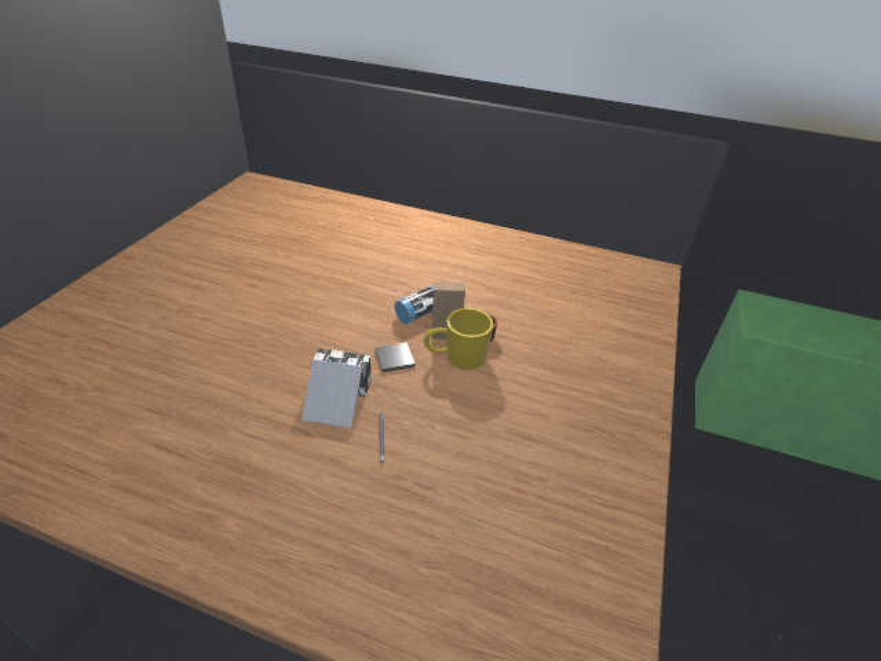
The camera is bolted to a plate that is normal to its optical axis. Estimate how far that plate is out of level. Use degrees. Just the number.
50
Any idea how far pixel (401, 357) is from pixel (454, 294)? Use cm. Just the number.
15.2
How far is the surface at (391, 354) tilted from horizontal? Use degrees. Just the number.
0
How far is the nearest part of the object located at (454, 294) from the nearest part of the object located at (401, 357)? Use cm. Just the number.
5.2
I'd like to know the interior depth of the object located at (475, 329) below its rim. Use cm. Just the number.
7.7
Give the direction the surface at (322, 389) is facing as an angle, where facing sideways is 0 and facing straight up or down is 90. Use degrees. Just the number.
50
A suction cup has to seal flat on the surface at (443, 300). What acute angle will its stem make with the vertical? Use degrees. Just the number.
90
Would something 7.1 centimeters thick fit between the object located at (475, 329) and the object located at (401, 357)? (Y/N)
N.
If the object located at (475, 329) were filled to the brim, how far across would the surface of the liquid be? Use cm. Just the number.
7.3
